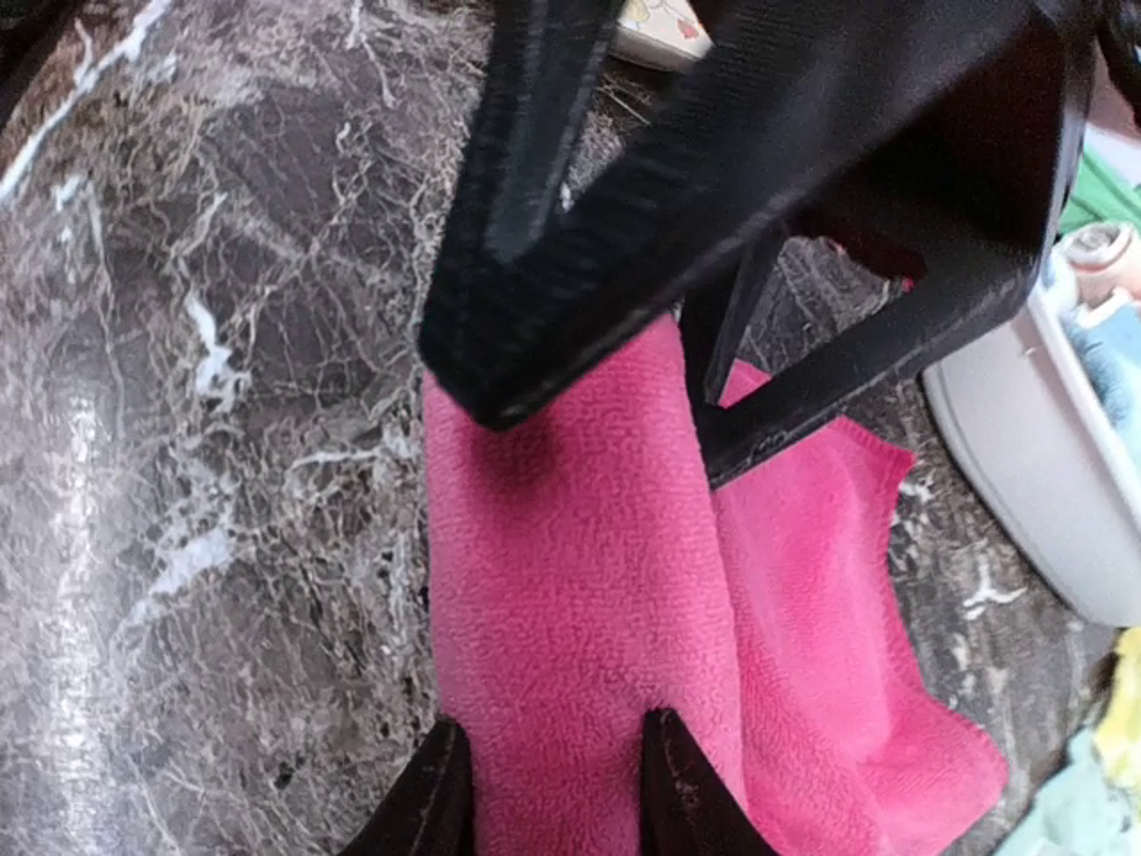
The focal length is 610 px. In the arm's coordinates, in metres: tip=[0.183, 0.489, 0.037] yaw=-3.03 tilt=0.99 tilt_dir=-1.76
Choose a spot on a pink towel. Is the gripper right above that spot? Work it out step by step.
Pink towel: pixel (603, 592)
Going straight down, the gripper lands at: (555, 739)
Offset right in the image ≈ -0.003 m
Offset up in the image ≈ 0.021 m
Image right, in the arm's axes = (cos(yaw), sin(yaw)) = (cos(-3.03), sin(-3.03)) = (-0.994, -0.111)
Image up, in the arm's axes = (-sin(yaw), cos(yaw)) = (0.111, -0.994)
Move = offset right × image right + offset up × image up = -0.003 × (-0.994, -0.111) + 0.021 × (0.111, -0.994) = (0.005, -0.021) m
Target = tip + move = (0.183, 0.489) + (0.005, -0.021) = (0.188, 0.468) m
Distance to move = √(0.005² + (-0.021)²) = 0.022 m
Lined up (within 0.02 m)? 0.022 ≥ 0.02, so no
